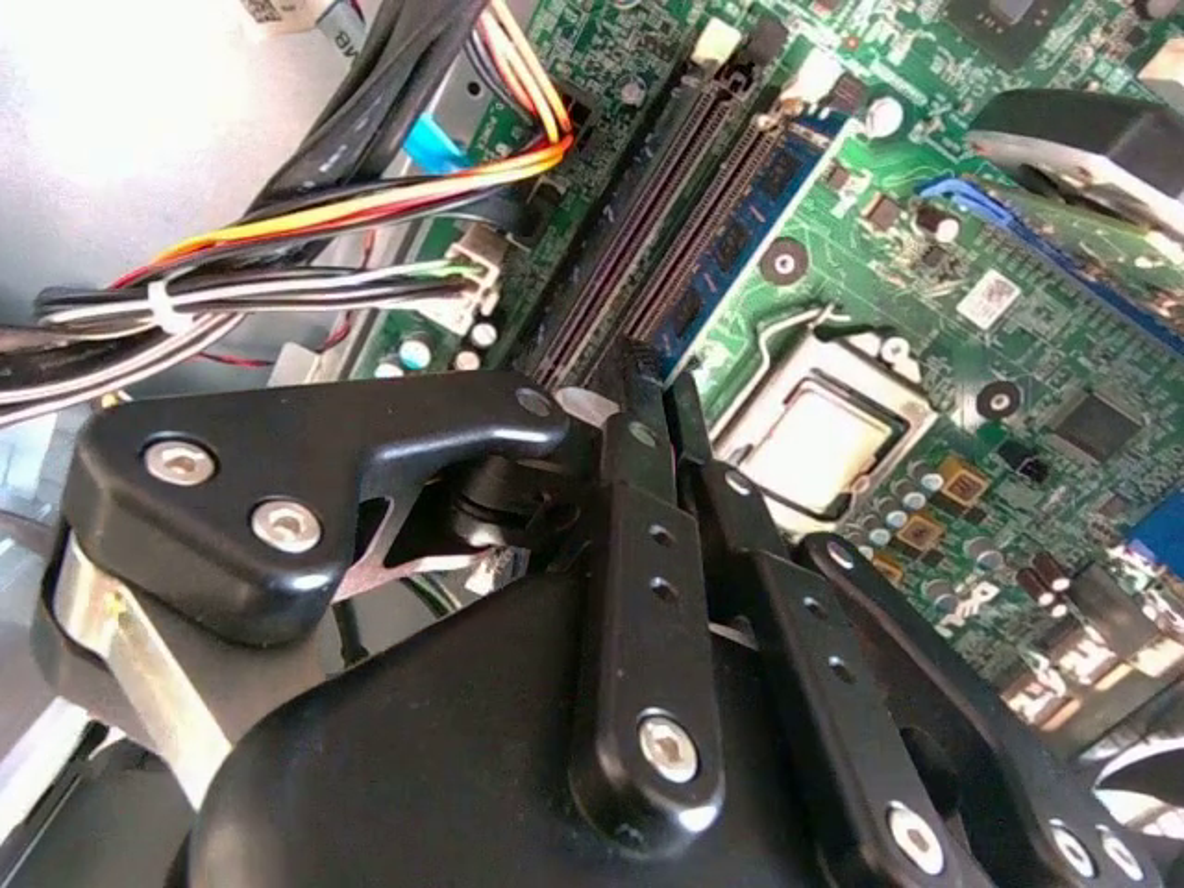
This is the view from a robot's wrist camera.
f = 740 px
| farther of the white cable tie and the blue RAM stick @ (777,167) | blue RAM stick |
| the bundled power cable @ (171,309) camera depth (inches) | 5.1 |
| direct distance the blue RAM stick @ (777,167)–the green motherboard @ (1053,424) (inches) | 4.6 |
